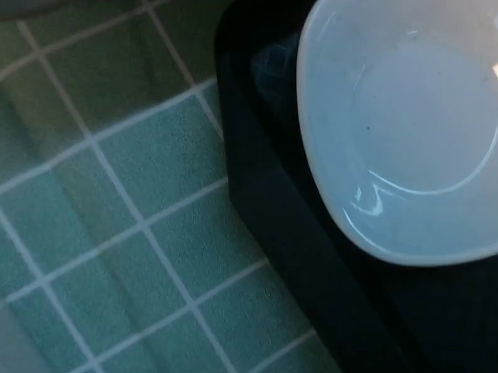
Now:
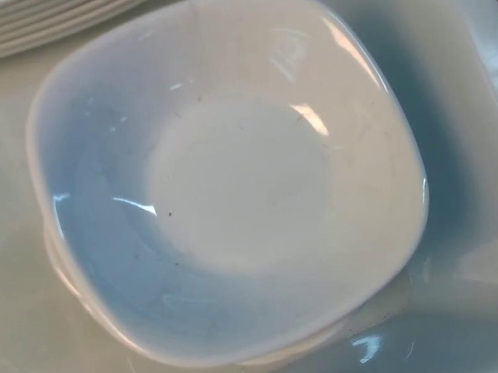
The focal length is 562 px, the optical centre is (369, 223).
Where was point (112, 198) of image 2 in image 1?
moved
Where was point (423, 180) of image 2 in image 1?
moved
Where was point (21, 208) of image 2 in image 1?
out of view
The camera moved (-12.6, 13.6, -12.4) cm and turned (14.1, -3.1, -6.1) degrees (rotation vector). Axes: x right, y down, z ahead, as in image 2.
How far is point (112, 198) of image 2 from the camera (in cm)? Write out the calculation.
Match in image 1: it moved, so can't triangulate
Depth ~ 20.7 cm
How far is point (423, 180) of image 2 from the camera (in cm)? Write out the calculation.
Match in image 1: it moved, so can't triangulate
Depth ~ 21.0 cm
